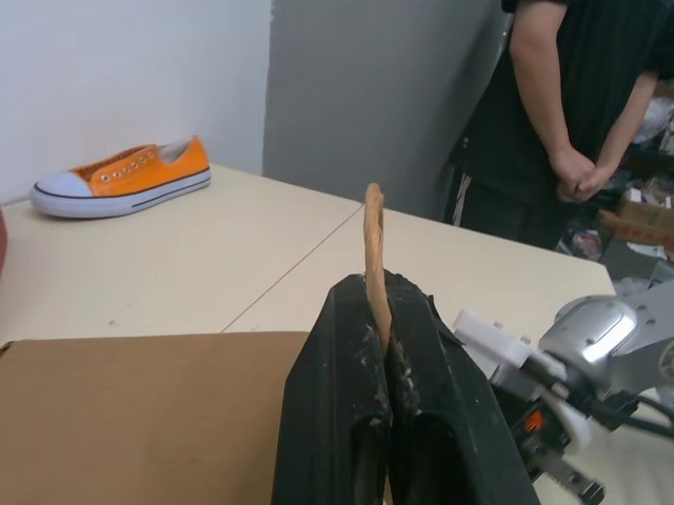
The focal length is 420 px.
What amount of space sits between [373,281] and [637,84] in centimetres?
108.7

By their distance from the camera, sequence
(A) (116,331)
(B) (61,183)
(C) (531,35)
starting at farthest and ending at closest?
(C) (531,35)
(B) (61,183)
(A) (116,331)

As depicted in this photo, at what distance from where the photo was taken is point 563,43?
2.778 feet

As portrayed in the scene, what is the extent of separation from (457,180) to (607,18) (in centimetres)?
42.9

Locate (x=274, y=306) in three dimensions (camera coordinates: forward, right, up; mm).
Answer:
(415, -63, -53)

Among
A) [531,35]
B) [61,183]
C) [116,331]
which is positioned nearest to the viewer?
[116,331]

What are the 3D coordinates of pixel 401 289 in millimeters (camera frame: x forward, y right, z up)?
(76, 12, -7)

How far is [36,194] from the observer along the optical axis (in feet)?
1.596

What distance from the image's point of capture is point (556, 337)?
256 mm

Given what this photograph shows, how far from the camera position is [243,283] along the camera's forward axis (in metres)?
0.445

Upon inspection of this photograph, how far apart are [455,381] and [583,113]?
100.8 centimetres

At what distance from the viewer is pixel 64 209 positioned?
1.615 feet

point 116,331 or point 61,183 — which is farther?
point 61,183

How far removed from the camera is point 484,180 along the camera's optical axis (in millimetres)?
945

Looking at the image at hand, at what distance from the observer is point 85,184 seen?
50.9 centimetres

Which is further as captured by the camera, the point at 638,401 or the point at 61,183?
the point at 61,183

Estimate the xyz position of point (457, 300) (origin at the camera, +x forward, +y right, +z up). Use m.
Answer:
(0.455, 0.131, -0.051)

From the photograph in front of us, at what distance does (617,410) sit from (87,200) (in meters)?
0.559

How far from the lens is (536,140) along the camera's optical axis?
89.5 centimetres

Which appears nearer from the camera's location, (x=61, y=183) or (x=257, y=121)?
(x=61, y=183)

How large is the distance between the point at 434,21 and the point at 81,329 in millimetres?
867

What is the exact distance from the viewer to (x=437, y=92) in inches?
36.18

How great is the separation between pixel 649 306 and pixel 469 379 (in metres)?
0.266
